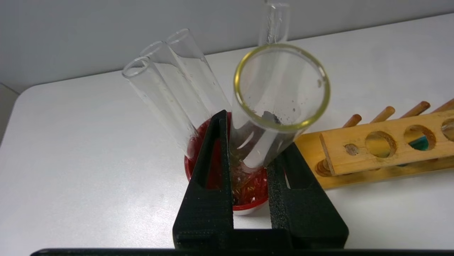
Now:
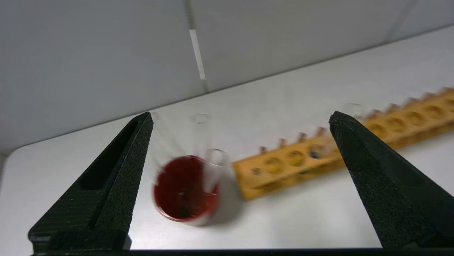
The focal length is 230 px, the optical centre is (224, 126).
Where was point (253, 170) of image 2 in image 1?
[346, 146]
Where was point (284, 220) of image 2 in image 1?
[364, 227]
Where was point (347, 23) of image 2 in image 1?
out of view
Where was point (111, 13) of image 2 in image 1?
out of view
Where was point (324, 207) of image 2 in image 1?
[428, 219]
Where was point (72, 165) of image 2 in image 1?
[86, 114]
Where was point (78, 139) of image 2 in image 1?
[97, 85]
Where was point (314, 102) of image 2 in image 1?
[415, 71]
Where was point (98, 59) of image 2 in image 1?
out of view
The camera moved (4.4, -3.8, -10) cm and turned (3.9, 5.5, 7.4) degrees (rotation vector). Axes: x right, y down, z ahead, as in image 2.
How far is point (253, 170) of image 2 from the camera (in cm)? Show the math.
In image 1: (346, 146)
Lens distortion: small
With the camera's turn undone = (346, 146) rotated by (-3.9, -5.5, -7.4) degrees = (322, 147)
Parallax in x = 322 − 253 = 69 px
Pixels from centre = 322 − 224 = 98 px
Depth = (focal length × move right − pixels from centre × move ahead) ÷ parallax = (230 × 4.4 − 98 × (-10)) ÷ 69 = (1012 − (-980)) ÷ 69 = 1992 ÷ 69 = 28.9 cm
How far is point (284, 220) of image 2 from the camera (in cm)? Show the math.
In image 1: (364, 227)
Lens distortion: small
With the camera's turn undone = (364, 227) rotated by (-3.9, -5.5, -7.4) degrees = (351, 223)
Parallax in x = 351 − 284 = 67 px
Pixels from centre = 351 − 224 = 127 px
Depth = (focal length × move right − pixels from centre × move ahead) ÷ parallax = (230 × 4.4 − 127 × (-10)) ÷ 67 = (1012 − (-1270)) ÷ 67 = 2282 ÷ 67 = 34.1 cm
